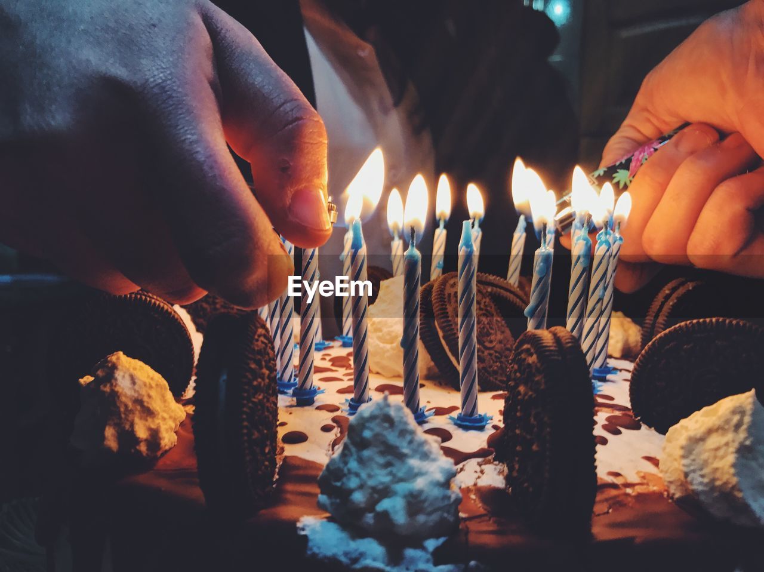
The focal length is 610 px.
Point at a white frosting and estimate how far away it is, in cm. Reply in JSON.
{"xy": [390, 477], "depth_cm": 12.7}
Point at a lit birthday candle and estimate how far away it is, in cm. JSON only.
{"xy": [359, 273], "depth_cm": 18.7}
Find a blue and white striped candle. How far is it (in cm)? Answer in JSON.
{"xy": [414, 296], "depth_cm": 17.6}
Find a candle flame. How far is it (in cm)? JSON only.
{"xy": [367, 185], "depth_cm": 19.7}
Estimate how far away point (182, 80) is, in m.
0.131
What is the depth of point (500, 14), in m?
0.281
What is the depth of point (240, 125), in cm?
14.9
